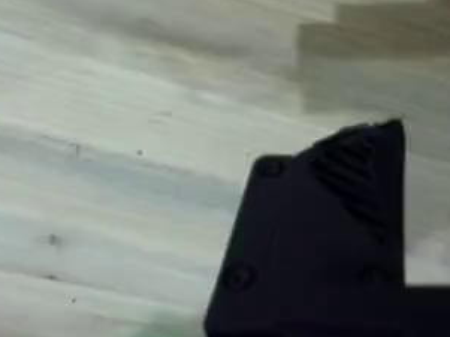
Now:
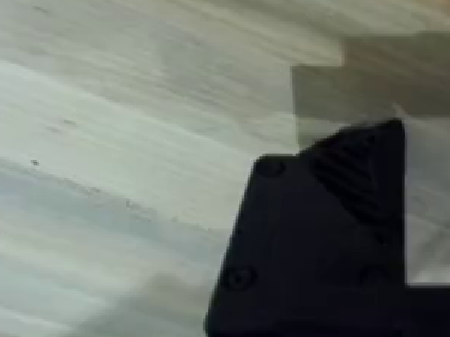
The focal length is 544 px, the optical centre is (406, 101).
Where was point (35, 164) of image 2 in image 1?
[139, 154]
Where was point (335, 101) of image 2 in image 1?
[376, 68]
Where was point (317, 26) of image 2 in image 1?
[357, 7]
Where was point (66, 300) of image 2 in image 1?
[164, 279]
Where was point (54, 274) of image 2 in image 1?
[154, 255]
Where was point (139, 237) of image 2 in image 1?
[224, 210]
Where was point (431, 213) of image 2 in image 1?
out of view
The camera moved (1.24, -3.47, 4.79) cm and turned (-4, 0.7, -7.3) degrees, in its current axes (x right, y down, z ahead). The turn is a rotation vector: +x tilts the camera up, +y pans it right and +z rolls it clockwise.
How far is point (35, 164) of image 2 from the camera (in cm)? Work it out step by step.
Same point in image 1: (139, 154)
Lens distortion: small
With the camera's turn undone = (139, 154) rotated by (4, -0.7, 7.3) degrees = (129, 81)
Parallax in x = 129 − 35 = 94 px
Pixels from centre = 129 − 406 = -277 px
Depth = (focal length × move right − pixels from centre × move ahead) ÷ parallax = (544 × 1.24 − (-277) × 4.79) ÷ 94 = (674.56 − (-1326.83)) ÷ 94 = 2001.39 ÷ 94 = 21.3 cm
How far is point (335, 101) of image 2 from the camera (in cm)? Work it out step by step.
Same point in image 1: (376, 68)
Lens distortion: small
With the camera's turn undone = (376, 68) rotated by (4, -0.7, 7.3) degrees = (376, 26)
Parallax in y = 26 − 101 = -75 px
Pixels from centre = 26 − 101 = -75 px
Depth = (focal length × move down − pixels from centre × move ahead) ÷ parallax = (544 × (-3.47) − (-75) × 4.79) ÷ (-75) = (-1887.68 − (-359.25)) ÷ (-75) = -1528.43 ÷ (-75) = 20.4 cm
